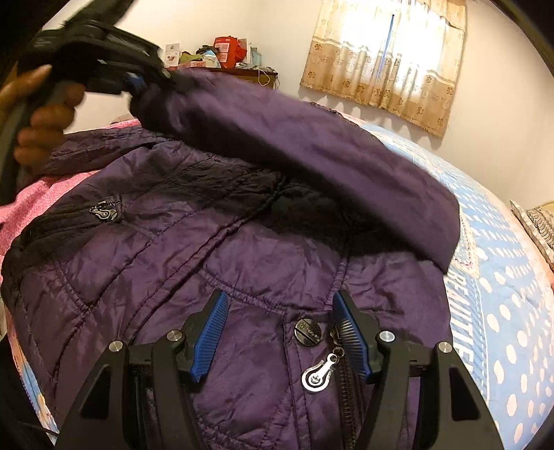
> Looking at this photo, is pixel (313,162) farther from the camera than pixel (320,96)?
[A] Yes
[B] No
[B] No
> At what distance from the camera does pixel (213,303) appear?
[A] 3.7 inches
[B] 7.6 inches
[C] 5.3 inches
[A] 3.7 inches
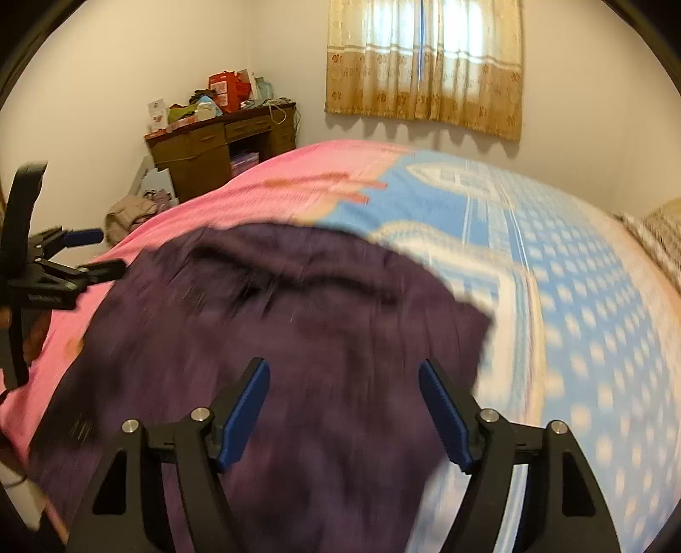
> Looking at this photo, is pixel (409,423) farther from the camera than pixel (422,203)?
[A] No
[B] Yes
[A] No
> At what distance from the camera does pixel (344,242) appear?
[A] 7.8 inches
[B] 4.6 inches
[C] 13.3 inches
[C] 13.3 inches
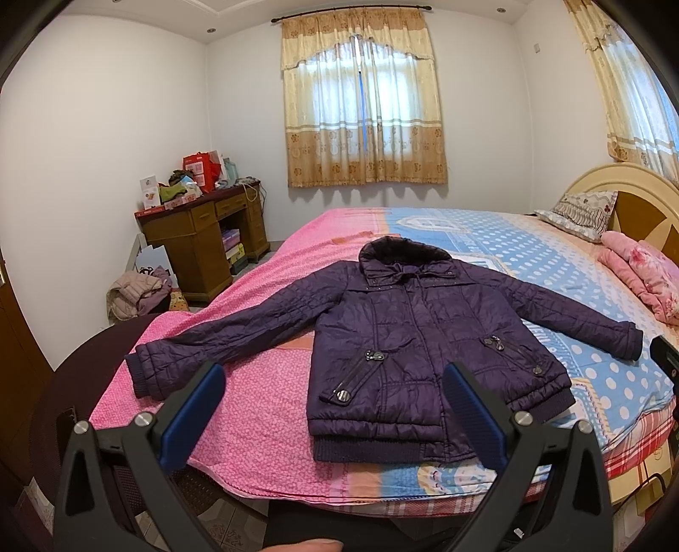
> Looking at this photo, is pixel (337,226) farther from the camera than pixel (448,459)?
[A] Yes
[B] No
[A] Yes
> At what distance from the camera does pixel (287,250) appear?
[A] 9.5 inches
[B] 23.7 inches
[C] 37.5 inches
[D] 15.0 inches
[C] 37.5 inches
